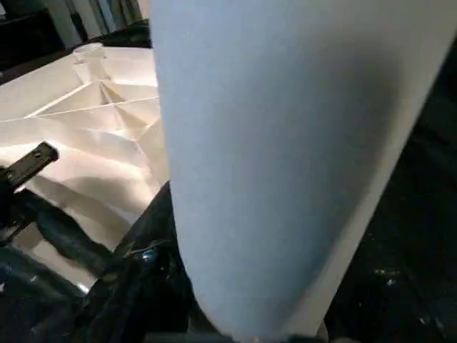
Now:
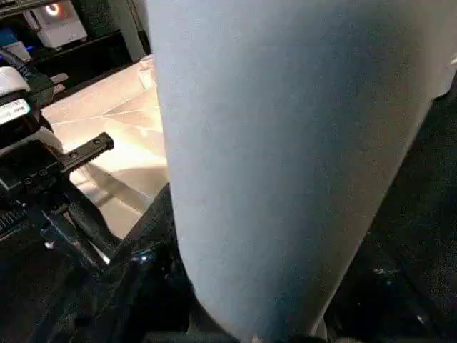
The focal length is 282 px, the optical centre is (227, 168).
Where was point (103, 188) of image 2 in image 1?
[53, 198]
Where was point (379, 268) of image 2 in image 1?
on the gripper
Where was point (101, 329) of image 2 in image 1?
on the gripper
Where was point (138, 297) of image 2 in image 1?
on the gripper
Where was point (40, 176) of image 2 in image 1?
out of view
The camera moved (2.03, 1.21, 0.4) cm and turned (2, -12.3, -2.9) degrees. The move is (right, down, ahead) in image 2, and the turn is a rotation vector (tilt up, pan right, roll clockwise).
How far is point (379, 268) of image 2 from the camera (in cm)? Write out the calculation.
Match in image 1: it moves with the camera, so can't triangulate
Depth ≈ 6.6 cm
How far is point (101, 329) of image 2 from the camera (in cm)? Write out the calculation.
Match in image 1: it moves with the camera, so can't triangulate
Depth ≈ 5.4 cm
